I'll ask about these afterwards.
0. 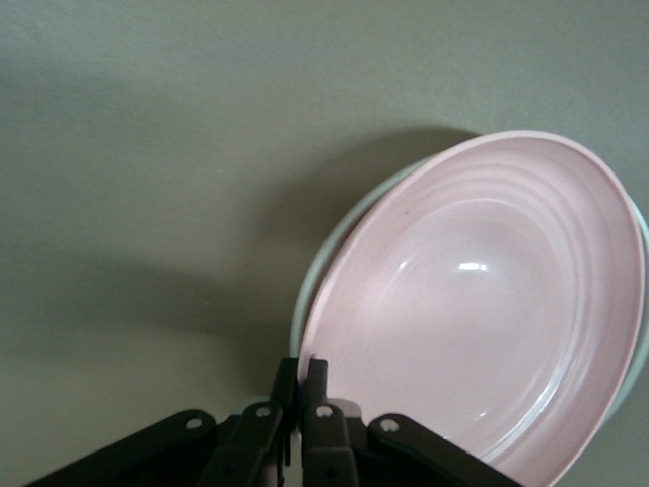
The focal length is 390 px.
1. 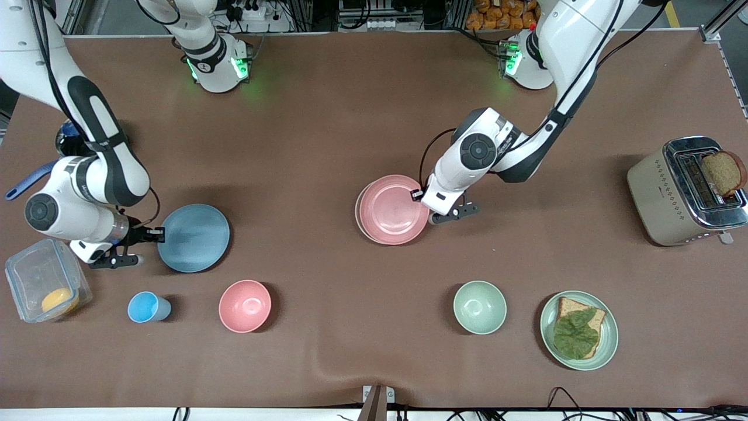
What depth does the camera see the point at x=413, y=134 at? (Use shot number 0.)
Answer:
7.5 inches
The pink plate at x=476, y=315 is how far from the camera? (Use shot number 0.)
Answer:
8.2 inches
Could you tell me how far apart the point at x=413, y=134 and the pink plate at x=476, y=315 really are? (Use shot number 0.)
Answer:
3.9 inches
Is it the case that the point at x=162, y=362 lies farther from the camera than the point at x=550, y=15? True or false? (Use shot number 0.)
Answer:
True
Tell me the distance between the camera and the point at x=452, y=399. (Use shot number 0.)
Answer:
8.4 inches
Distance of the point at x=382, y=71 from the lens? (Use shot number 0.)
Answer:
7.1 inches
